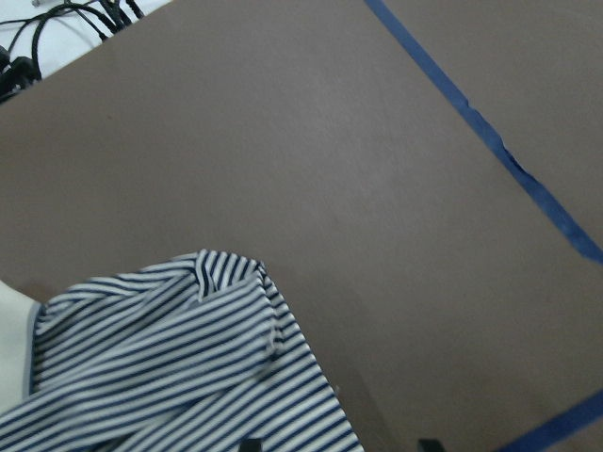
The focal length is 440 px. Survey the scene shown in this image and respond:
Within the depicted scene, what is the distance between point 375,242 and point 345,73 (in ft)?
0.412

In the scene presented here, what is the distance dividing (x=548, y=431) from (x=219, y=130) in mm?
266

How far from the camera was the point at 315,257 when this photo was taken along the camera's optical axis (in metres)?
0.265

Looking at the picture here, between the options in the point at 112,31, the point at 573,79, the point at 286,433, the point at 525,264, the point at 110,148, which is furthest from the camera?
the point at 112,31

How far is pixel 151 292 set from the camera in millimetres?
267

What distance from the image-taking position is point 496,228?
24.8 centimetres

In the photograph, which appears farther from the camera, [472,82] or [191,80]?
[191,80]

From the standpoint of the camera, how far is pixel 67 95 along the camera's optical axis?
35.5cm

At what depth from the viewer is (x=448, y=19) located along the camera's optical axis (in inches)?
11.91

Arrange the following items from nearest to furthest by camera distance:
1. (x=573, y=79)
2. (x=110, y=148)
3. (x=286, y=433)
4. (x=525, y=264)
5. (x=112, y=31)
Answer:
(x=286, y=433) → (x=525, y=264) → (x=573, y=79) → (x=110, y=148) → (x=112, y=31)

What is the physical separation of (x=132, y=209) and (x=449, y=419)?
23.7cm

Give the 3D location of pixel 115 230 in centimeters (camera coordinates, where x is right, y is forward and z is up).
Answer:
(-12.9, 30.1, -0.4)

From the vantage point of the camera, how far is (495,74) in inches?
11.05

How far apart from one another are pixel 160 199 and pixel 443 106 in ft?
0.653

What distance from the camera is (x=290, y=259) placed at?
26.8 centimetres

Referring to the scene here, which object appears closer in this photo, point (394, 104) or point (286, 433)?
point (286, 433)

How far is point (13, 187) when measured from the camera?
0.333m

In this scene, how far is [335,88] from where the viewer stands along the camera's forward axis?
0.303m

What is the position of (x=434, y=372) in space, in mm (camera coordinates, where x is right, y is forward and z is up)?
(70, 230, -78)

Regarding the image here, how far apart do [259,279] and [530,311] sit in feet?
0.481

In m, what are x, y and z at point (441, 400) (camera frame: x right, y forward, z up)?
(0.072, 0.225, -0.091)

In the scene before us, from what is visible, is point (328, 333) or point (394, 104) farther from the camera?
point (394, 104)

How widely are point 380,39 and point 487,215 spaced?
0.486ft
